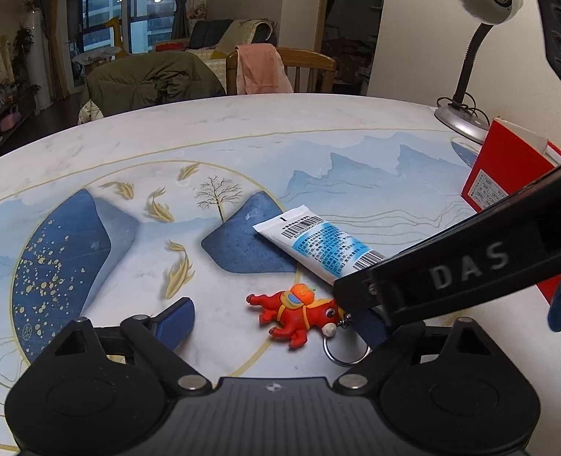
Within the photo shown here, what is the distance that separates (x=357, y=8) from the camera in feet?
10.70

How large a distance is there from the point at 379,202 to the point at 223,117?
0.26 metres

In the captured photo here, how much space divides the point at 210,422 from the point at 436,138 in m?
0.54

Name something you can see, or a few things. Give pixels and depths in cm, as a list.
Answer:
- red horse keychain (294,314): 14.8 cm

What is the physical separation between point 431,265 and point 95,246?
225 millimetres

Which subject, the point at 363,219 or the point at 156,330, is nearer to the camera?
the point at 156,330

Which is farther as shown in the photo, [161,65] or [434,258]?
[161,65]

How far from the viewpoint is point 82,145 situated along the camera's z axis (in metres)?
0.31

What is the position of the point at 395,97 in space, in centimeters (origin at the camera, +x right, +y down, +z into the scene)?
(47.7, -53.9, 97.1)

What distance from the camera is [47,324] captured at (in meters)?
0.13

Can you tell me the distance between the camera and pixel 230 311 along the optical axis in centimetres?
16.1

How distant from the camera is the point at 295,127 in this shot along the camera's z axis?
0.37 m

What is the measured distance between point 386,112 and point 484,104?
47.8cm

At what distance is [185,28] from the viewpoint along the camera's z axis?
341.9cm

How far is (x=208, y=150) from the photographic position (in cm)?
30.2

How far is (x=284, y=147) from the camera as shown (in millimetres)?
320

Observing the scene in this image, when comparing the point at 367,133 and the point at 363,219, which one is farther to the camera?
the point at 367,133

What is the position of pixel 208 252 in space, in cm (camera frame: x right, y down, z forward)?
(-5.2, 1.8, 19.4)
